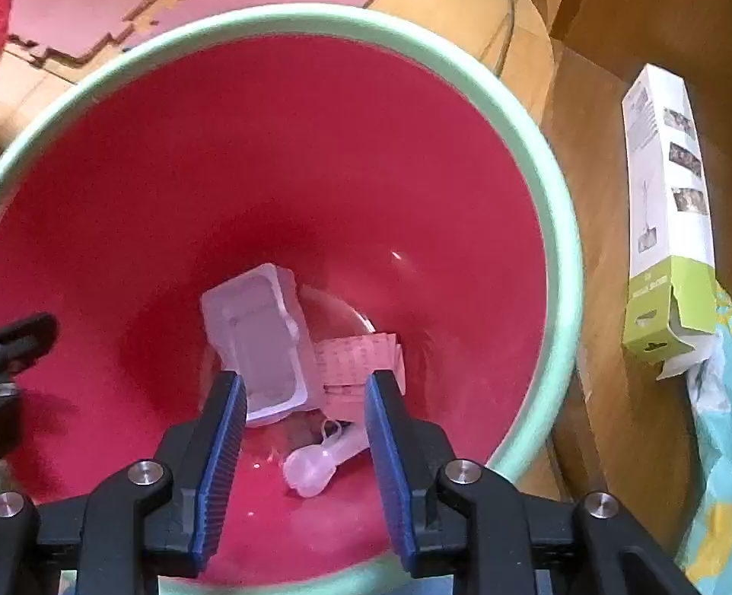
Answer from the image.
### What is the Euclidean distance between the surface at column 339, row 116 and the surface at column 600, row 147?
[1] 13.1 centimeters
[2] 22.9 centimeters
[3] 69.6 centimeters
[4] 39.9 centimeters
[2] 22.9 centimeters

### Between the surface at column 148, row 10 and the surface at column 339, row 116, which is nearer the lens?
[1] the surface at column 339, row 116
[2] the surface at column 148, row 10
[1] the surface at column 339, row 116

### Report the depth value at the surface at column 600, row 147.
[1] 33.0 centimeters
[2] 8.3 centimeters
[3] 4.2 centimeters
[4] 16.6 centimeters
[1] 33.0 centimeters

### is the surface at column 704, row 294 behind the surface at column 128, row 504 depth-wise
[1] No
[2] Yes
[2] Yes

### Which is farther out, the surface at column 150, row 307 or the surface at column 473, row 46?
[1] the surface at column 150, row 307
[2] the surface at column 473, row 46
[2] the surface at column 473, row 46

